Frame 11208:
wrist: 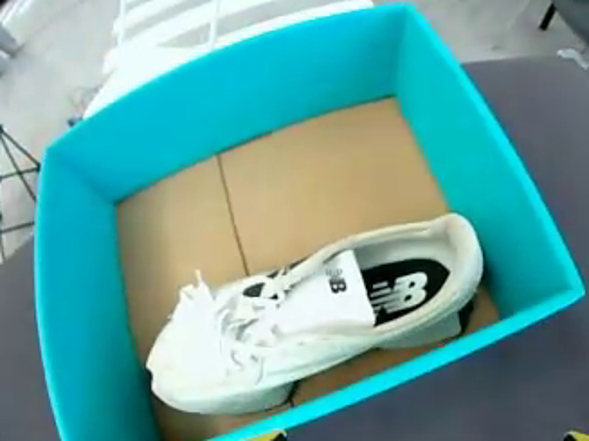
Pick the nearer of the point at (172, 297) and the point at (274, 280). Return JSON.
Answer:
{"answer": "point at (274, 280)"}
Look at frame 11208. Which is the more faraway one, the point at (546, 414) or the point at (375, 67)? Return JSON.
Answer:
{"answer": "point at (375, 67)"}
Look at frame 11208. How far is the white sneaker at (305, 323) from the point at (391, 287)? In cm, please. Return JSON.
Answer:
{"answer_cm": 9}
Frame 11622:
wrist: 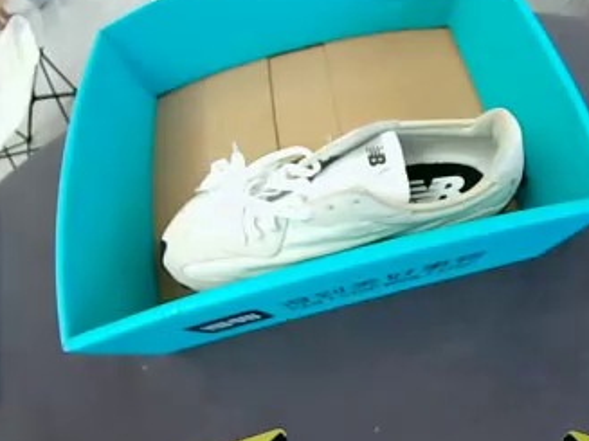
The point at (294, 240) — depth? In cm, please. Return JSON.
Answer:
{"answer_cm": 25}
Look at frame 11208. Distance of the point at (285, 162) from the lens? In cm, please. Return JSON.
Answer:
{"answer_cm": 41}
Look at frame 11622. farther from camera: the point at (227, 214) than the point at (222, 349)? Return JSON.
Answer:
{"answer": false}
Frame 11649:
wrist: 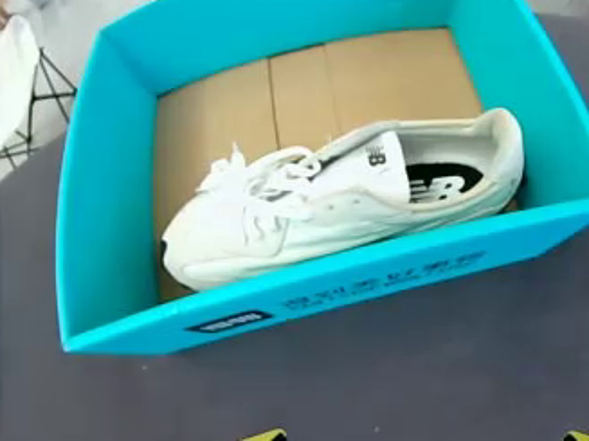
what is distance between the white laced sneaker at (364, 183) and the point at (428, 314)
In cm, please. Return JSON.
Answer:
{"answer_cm": 14}
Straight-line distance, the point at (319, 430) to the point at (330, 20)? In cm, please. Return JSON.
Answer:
{"answer_cm": 41}
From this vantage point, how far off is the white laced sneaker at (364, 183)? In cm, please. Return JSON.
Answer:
{"answer_cm": 23}
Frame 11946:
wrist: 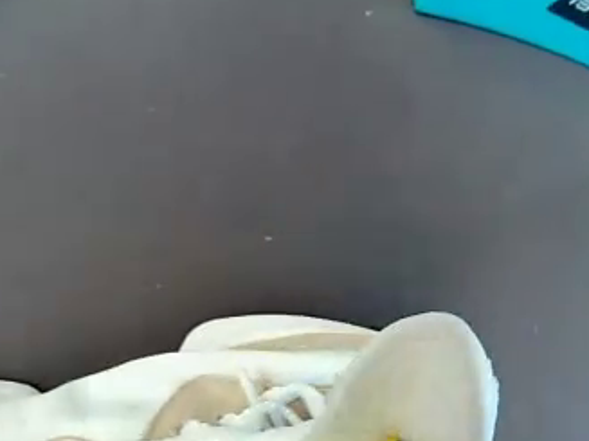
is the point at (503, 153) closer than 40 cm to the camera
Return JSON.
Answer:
{"answer": true}
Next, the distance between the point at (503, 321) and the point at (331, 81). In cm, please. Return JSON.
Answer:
{"answer_cm": 17}
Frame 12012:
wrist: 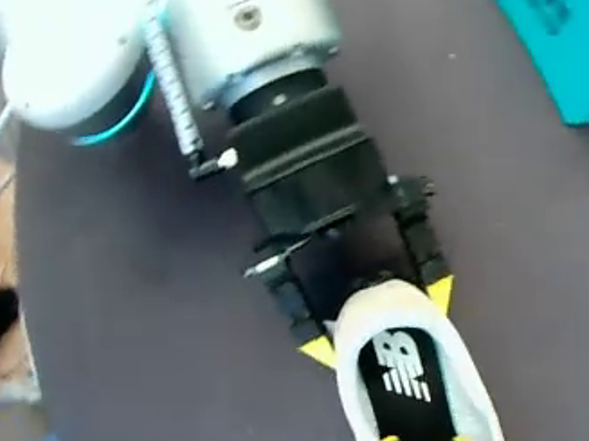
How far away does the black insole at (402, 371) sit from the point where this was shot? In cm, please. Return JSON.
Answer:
{"answer_cm": 24}
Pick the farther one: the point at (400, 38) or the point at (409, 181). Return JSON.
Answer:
{"answer": "point at (400, 38)"}
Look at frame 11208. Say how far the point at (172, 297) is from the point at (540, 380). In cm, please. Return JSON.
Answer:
{"answer_cm": 37}
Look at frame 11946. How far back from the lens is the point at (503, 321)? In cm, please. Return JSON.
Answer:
{"answer_cm": 19}
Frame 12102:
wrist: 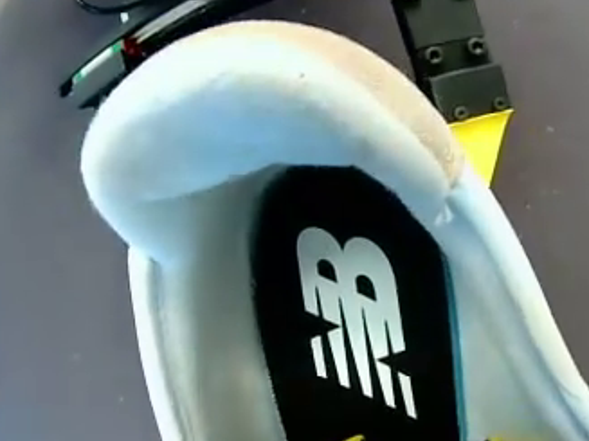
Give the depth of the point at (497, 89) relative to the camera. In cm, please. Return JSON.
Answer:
{"answer_cm": 8}
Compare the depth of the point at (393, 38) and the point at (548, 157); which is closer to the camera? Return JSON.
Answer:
{"answer": "point at (548, 157)"}
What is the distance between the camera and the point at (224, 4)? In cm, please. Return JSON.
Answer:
{"answer_cm": 11}
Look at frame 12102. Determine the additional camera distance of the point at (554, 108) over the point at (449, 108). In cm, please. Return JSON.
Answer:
{"answer_cm": 4}
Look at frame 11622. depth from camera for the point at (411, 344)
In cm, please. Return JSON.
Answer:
{"answer_cm": 29}
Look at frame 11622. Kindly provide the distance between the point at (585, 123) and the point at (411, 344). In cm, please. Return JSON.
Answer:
{"answer_cm": 22}
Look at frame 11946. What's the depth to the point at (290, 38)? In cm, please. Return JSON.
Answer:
{"answer_cm": 20}
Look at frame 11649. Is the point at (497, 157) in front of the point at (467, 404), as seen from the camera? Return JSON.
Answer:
{"answer": true}
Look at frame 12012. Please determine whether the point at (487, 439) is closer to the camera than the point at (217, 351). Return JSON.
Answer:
{"answer": true}
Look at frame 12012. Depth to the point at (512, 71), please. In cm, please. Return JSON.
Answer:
{"answer_cm": 33}
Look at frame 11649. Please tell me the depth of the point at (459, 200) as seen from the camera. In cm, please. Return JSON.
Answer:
{"answer_cm": 23}
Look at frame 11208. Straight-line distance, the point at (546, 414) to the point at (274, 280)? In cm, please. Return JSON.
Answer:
{"answer_cm": 28}
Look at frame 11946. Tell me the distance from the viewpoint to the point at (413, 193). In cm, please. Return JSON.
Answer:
{"answer_cm": 19}
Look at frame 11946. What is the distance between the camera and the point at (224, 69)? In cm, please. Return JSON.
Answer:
{"answer_cm": 19}
